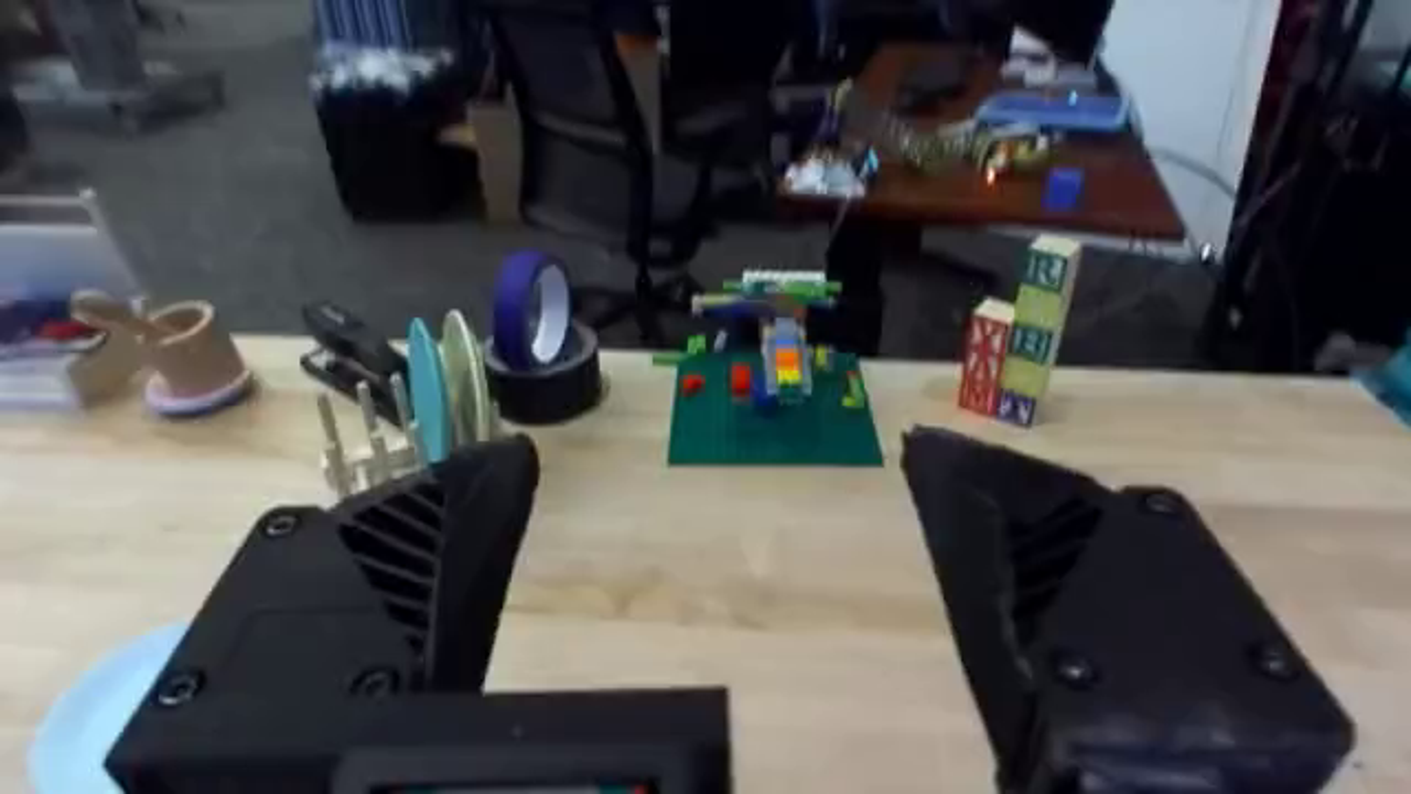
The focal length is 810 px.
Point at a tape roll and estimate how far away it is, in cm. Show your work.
Pixel: (532, 285)
Edge pixels: (531, 252), (531, 367)
Apparent size = 367 − 252 = 115 px
Real size ≈ 8.6 cm
Depth = focal length × real size / apparent size = 810 × 8.6 / 115 = 60.6 cm
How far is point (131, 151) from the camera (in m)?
4.325
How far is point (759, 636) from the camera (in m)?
0.461
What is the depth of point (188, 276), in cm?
295.1
